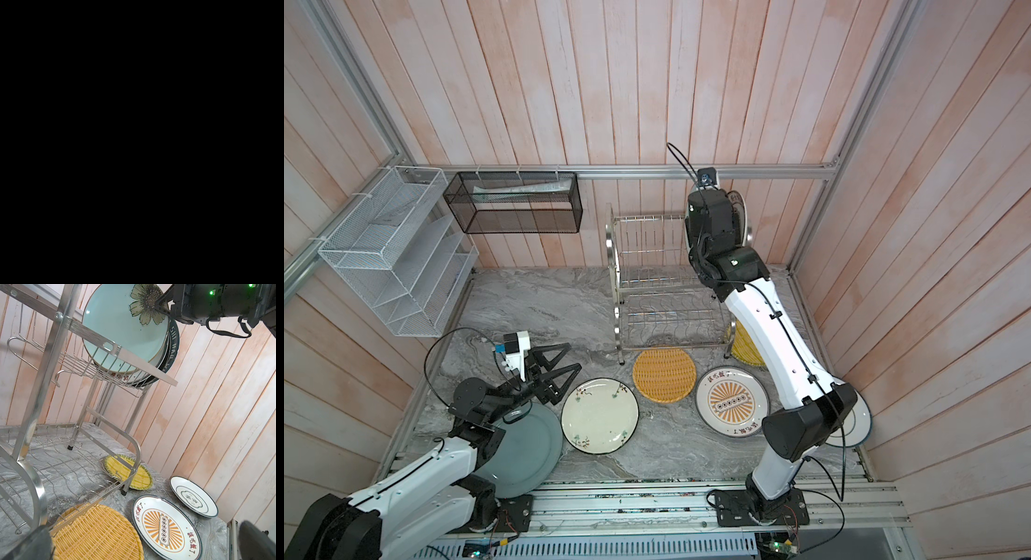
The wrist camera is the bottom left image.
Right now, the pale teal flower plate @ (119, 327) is 16.7 inches from the gripper tips.
